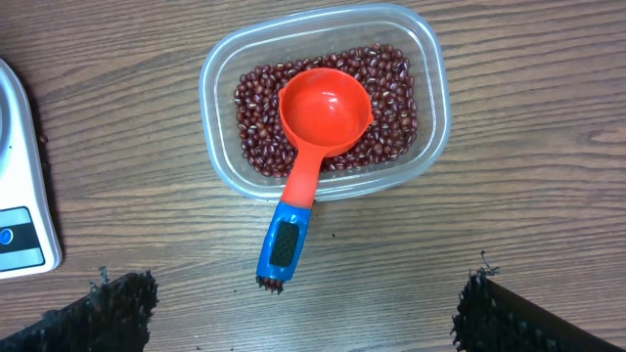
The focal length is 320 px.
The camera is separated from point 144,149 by 11.4 inches.
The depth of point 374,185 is 8.2 inches.
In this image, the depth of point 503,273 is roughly 10.7 inches.
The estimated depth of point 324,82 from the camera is 9.3 inches.
